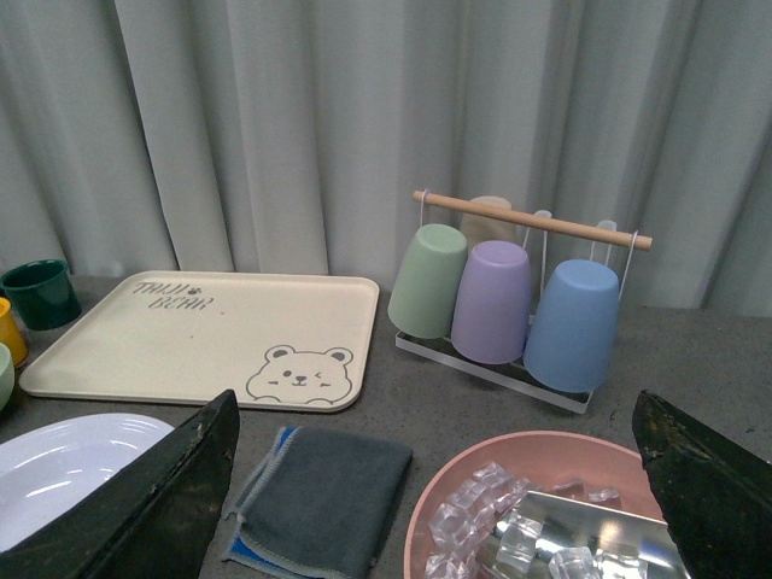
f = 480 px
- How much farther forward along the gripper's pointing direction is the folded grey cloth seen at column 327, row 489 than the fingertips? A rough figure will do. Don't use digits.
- One hundred eighty-six millimetres.
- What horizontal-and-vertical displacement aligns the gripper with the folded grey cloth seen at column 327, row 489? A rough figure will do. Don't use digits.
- Left fifty-seven millimetres, down two hundred sixty-seven millimetres.
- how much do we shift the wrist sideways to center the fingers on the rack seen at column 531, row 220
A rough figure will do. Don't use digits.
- Right one hundred forty-four millimetres.
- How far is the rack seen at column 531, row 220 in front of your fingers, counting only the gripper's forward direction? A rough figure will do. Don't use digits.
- Four hundred three millimetres.
